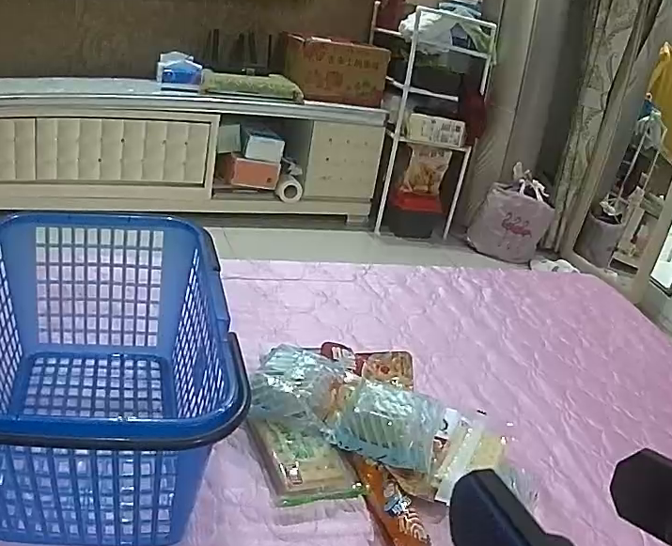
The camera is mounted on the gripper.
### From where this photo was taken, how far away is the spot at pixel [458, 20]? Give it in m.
1.76 metres

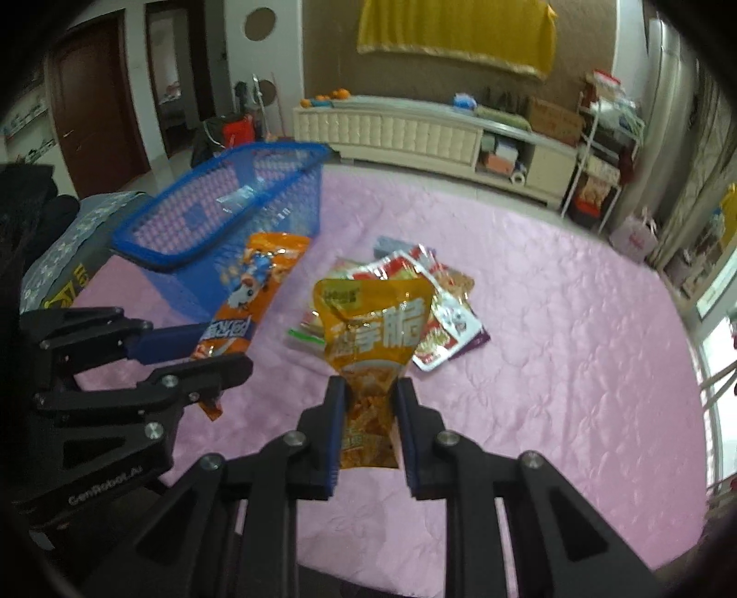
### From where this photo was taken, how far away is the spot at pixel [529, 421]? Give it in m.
0.22 metres

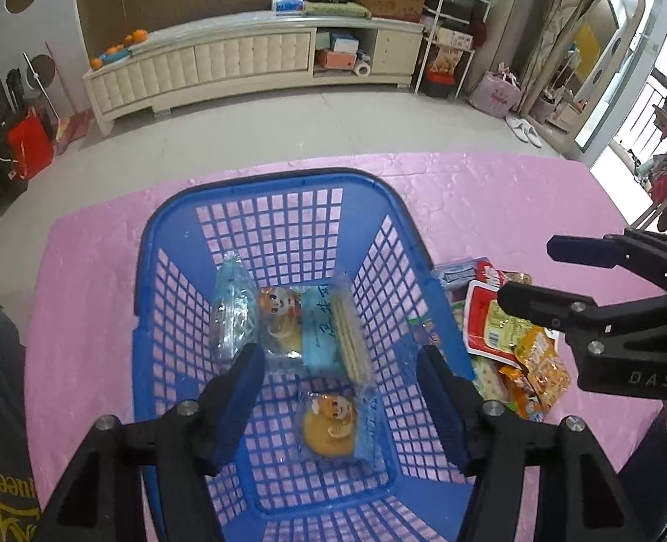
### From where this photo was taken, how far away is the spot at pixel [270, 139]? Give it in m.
1.09 metres

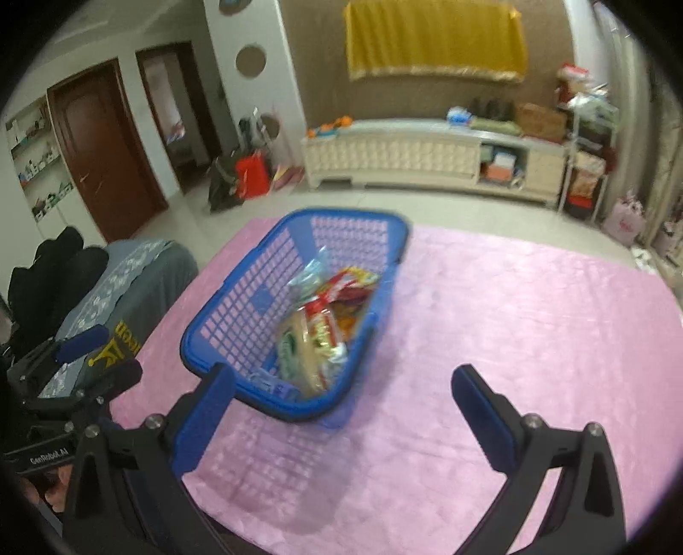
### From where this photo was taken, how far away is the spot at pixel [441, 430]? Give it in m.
0.23 metres

